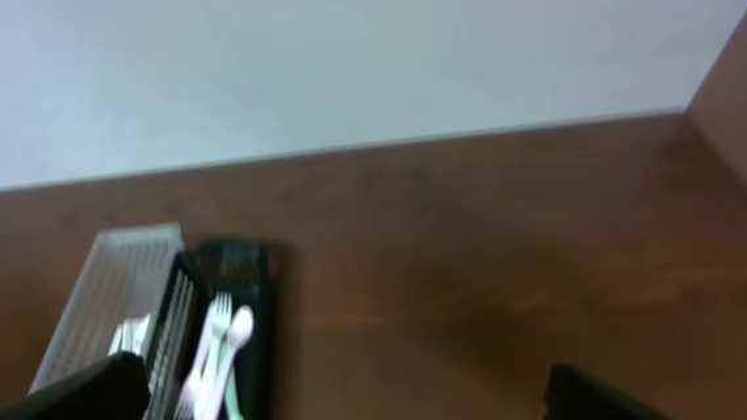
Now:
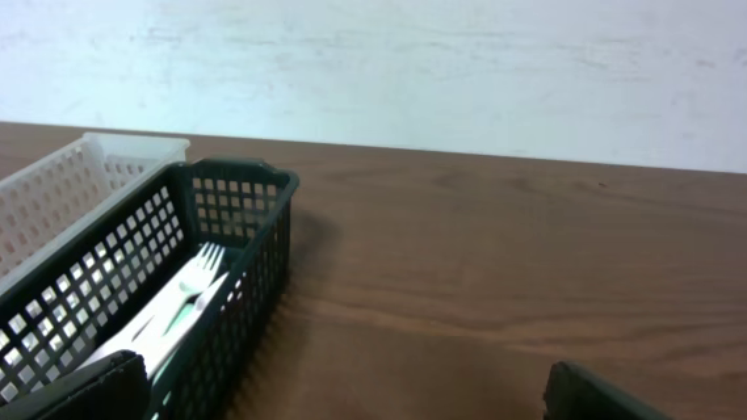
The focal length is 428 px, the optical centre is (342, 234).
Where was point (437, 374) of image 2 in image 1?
[378, 348]
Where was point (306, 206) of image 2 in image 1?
[265, 233]
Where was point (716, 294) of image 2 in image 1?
[535, 249]
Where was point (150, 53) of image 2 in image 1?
[97, 119]
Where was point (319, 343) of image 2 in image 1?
[308, 345]
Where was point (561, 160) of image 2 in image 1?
[448, 137]
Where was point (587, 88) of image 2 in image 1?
[456, 88]
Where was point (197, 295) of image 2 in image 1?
[226, 335]
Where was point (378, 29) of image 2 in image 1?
[287, 74]
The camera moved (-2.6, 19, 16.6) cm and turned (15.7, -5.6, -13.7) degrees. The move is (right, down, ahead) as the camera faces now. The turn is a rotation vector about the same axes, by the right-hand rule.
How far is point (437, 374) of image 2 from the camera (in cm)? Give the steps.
Same point in image 1: (378, 348)
Lens distortion: small
With the camera's turn undone = (378, 348) rotated by (-15.7, 5.6, 13.7) degrees = (380, 500)
Parallax in y = 500 - 374 = 126 px
Pixels from centre = 500 - 234 = 266 px
Depth = (focal length × move down - pixels from centre × move ahead) / parallax = (428 × 19 - 266 × 16.6) / 126 = (8132 - 4415.6) / 126 = 3716.4 / 126 = 29.5 cm
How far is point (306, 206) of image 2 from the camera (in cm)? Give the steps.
Same point in image 1: (265, 233)
Lens distortion: small
With the camera's turn undone = (265, 233) rotated by (-15.7, 5.6, 13.7) degrees = (294, 337)
Parallax in y = 337 - 206 = 131 px
Pixels from centre = 337 - 234 = 103 px
Depth = (focal length × move down - pixels from centre × move ahead) / parallax = (428 × 19 - 103 × 16.6) / 131 = (8132 - 1709.8) / 131 = 6422.2 / 131 = 49.0 cm
